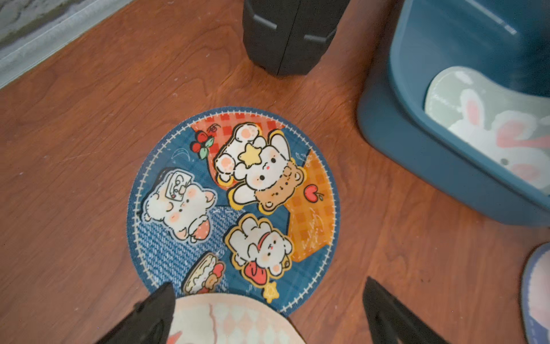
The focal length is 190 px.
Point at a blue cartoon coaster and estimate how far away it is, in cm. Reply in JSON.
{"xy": [233, 219], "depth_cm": 16.7}
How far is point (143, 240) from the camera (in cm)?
15.0
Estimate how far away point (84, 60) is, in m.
0.180
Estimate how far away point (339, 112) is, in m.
0.219
